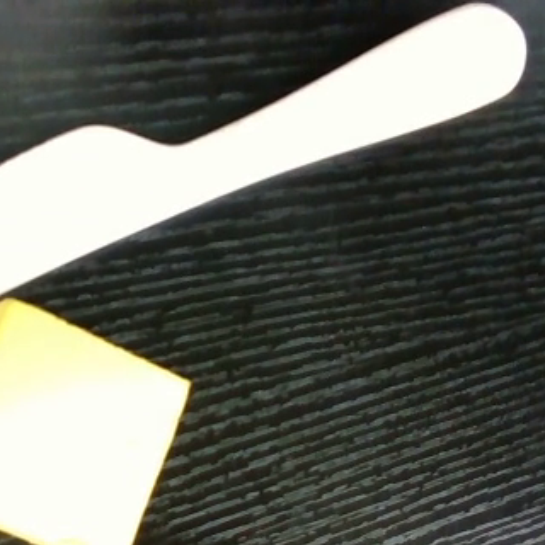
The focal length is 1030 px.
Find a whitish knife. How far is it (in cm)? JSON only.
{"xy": [96, 186], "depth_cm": 20.4}
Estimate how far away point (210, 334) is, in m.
0.220
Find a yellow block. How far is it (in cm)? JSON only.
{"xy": [46, 433], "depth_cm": 16.5}
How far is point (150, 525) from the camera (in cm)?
21.3
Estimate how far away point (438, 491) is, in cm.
24.3
